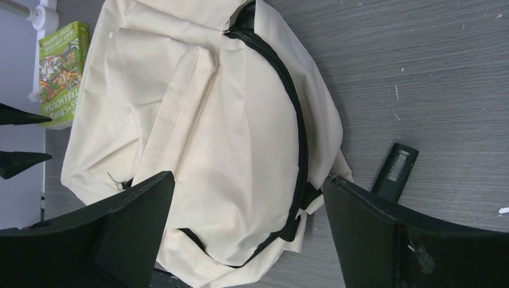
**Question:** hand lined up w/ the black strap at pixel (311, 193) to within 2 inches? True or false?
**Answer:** False.

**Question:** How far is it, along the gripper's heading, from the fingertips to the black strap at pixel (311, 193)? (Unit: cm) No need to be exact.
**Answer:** Roughly 4 centimetres ahead of the tips.

